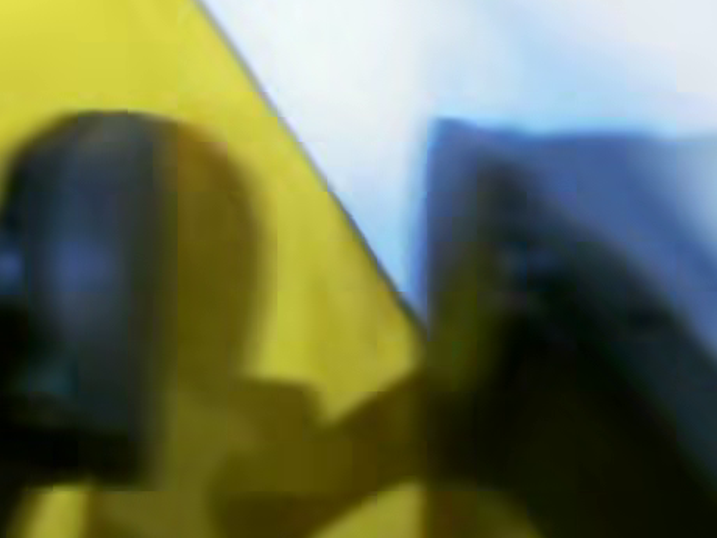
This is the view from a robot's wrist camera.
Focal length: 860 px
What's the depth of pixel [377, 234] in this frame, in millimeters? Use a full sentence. In camera coordinates, pixel [377, 234] has a depth of 104 millimeters.
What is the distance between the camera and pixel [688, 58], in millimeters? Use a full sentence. The image puts pixel [688, 58] at a depth of 108 millimeters.
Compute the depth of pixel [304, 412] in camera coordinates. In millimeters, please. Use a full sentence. Pixel [304, 412] lies at roughly 108 millimeters from the camera.
